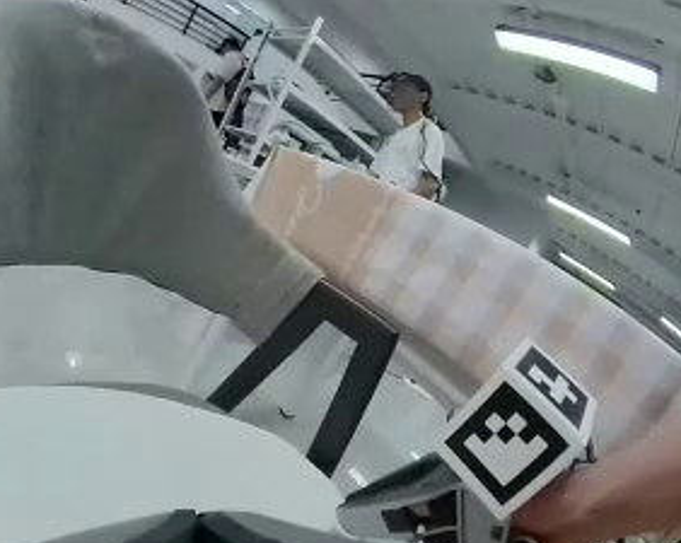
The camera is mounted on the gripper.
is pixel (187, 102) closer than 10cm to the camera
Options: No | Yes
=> No
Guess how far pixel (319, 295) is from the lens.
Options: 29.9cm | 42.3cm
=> 42.3cm
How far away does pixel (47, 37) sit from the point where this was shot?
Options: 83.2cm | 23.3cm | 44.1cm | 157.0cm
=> 23.3cm
